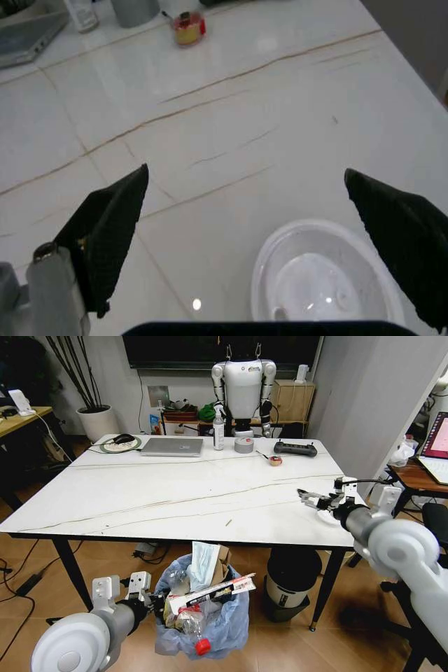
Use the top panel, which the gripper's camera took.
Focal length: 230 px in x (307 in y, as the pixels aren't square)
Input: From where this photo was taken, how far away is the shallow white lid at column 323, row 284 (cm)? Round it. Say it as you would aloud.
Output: Eighteen centimetres
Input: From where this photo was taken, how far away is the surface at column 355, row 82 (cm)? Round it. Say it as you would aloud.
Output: Thirty centimetres
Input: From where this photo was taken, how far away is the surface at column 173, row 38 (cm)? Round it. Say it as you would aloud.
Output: Forty-eight centimetres
